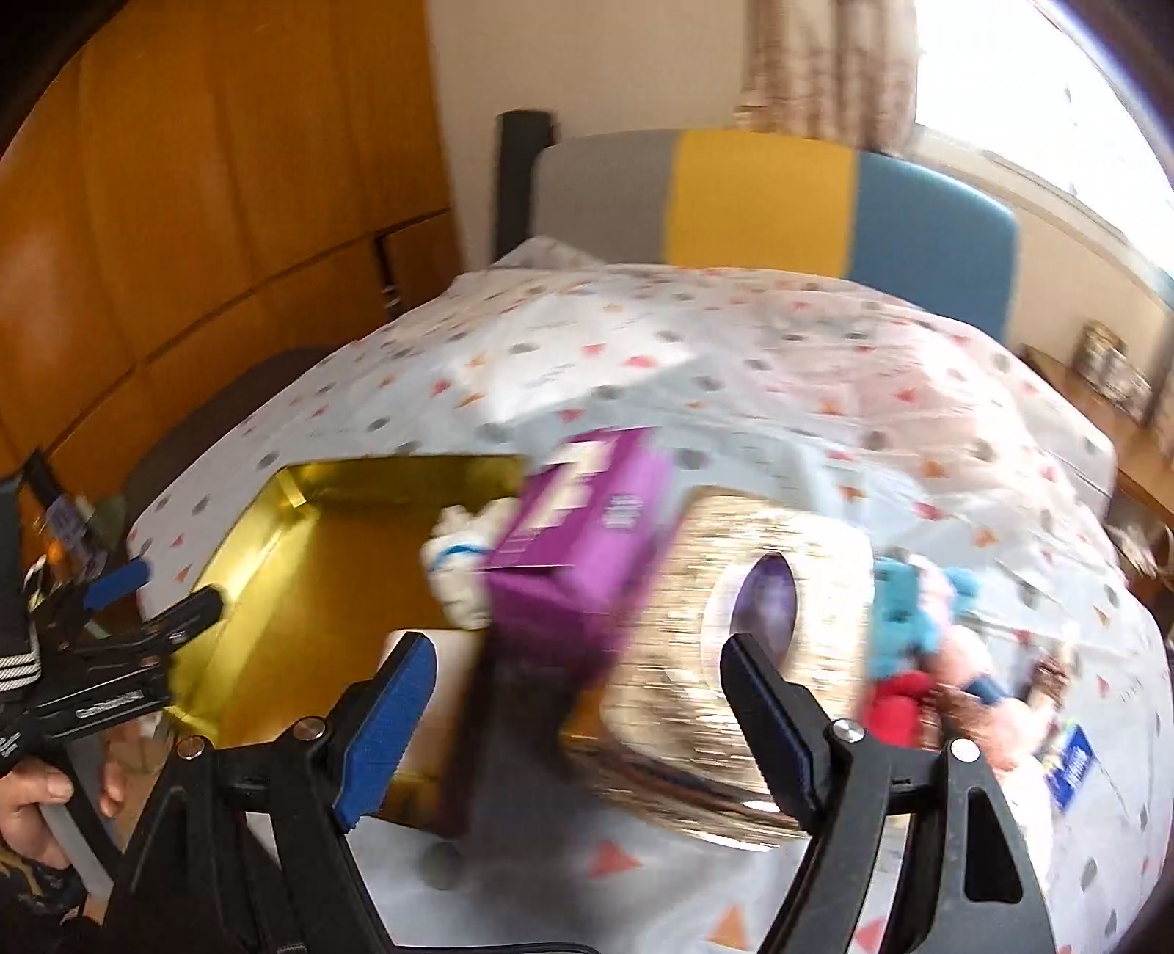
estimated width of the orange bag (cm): Orange bag not visible
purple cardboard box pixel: (580, 543)
